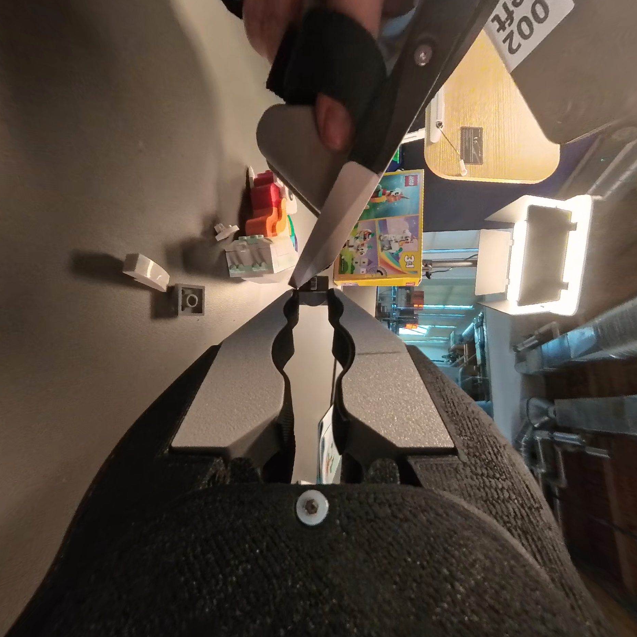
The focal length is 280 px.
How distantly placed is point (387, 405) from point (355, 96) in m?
0.109

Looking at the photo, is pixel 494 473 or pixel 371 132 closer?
pixel 494 473

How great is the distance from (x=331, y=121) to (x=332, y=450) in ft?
1.601

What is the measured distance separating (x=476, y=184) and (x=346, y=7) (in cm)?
210.7

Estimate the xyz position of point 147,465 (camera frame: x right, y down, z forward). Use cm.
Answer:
(-3.8, 3.2, 6.1)

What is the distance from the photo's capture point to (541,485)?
155.65 inches

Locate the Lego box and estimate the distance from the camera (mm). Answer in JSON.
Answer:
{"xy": [381, 233], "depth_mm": 462}

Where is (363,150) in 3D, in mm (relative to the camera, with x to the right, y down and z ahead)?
(17, -64, 105)

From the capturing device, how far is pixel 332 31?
0.309ft

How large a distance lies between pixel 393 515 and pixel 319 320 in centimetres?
35.5

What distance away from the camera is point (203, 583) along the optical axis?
0.042m

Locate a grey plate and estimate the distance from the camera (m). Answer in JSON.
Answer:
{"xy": [189, 300], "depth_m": 0.142}

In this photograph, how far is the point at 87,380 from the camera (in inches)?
3.93

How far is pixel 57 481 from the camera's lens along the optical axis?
3.61 inches

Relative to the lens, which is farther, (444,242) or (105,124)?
(444,242)

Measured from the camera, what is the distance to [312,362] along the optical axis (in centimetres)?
37.0

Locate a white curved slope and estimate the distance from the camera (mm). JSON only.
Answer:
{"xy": [146, 270], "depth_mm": 111}

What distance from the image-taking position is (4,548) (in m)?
0.080

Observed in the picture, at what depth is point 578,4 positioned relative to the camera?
0.355 feet

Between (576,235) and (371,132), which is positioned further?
(576,235)
